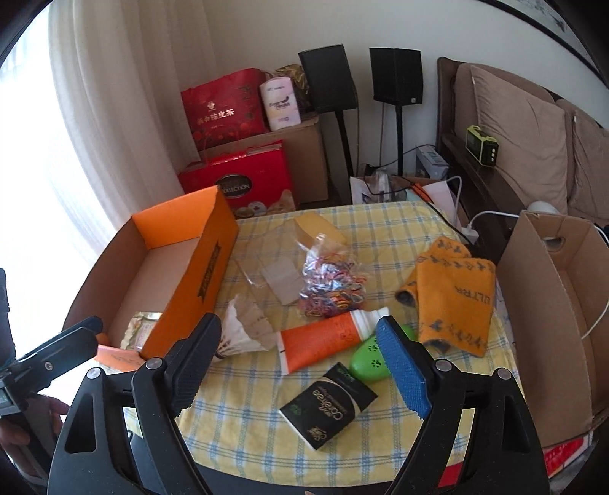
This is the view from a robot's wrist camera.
closer to viewer the spot at pixel (x=101, y=245) vs the spot at pixel (x=389, y=185) - The spot at pixel (x=101, y=245)
measured distance the spot at pixel (x=128, y=166) to the spot at pixel (x=389, y=185) - 70.5 centimetres
farthest of the spot at pixel (x=278, y=69) and the spot at pixel (x=170, y=213) - The spot at pixel (x=278, y=69)
